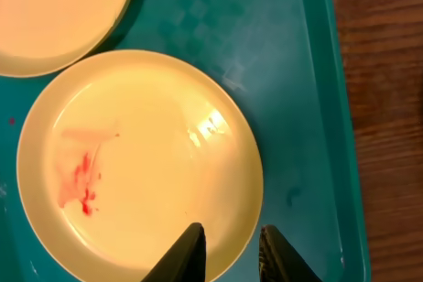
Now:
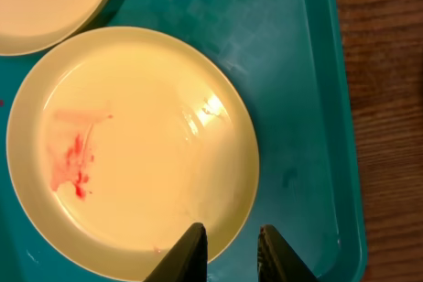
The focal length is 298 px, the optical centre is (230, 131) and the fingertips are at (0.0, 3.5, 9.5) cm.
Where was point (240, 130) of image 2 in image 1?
[244, 148]
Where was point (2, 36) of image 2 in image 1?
[15, 58]
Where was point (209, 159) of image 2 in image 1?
[213, 177]
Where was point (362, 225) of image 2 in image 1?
[365, 241]
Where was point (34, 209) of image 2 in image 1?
[41, 225]
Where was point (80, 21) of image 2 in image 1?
[91, 44]
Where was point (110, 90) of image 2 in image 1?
[118, 109]
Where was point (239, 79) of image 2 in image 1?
[242, 98]
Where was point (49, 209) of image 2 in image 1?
[56, 225]
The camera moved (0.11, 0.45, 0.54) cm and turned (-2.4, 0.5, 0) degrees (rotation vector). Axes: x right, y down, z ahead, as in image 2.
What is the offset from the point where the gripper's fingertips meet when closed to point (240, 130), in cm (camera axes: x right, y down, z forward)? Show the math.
Same point in image 1: (244, 148)
Lens distortion: small
Corrected for the turn = (244, 148) rotated by (2.4, -0.5, 0) degrees = (241, 135)
Shift in y = 135 - 130 = 5 px, too small to triangulate
Depth: about 21.3 cm
Right of the camera = (x - centre x) * depth / focal length = (240 - 230) * 21.3 / 298 = 0.7 cm
Down from the camera = (y - centre y) * depth / focal length = (130 - 131) * 21.3 / 298 = -0.1 cm
Offset = (right, down, depth) - fingertips = (0.7, -0.1, 21.3) - (0.0, 3.5, 9.5) = (0.7, -3.6, 11.8) cm
Between the fingers? no
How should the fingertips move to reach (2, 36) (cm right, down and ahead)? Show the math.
Same point in image 1: (15, 58)
Lens distortion: small
Corrected for the turn = (15, 58) rotated by (2.4, -0.5, 0) degrees = (9, 44)
Shift in y = 44 - 36 = 8 px, too small to triangulate
Depth: about 22.1 cm
Right of the camera: about -17.2 cm
Down from the camera: about -7.2 cm
Offset = (right, down, depth) - fingertips = (-17.2, -7.2, 22.1) - (0.0, 3.5, 9.5) = (-17.2, -10.7, 12.6) cm
Between the fingers? no
